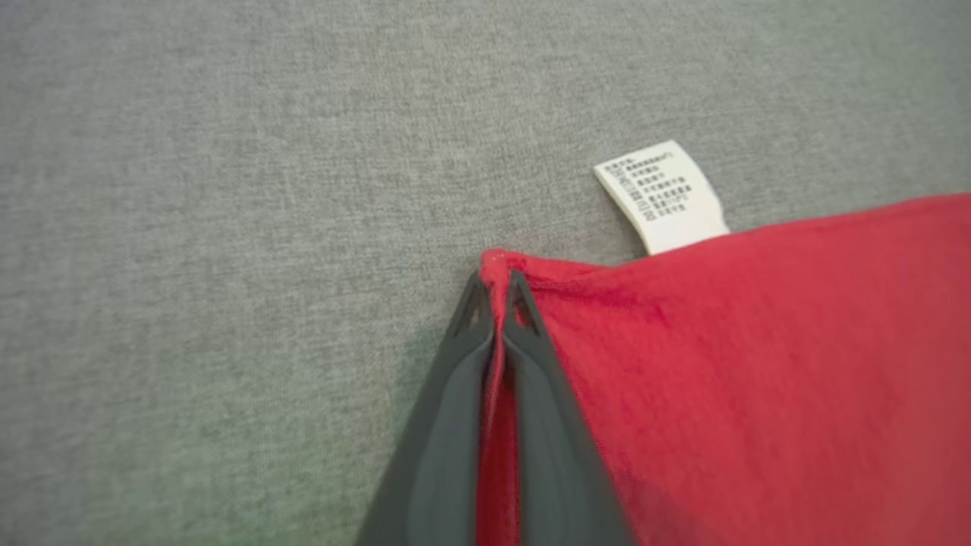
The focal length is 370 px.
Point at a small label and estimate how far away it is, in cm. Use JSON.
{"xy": [655, 183], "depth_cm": 9.8}
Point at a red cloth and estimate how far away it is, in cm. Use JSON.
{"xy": [763, 349], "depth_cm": 8.9}
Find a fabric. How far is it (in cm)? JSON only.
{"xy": [278, 156], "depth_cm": 9.2}
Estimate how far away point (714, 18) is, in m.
0.126
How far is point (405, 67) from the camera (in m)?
0.104
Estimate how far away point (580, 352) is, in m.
0.085
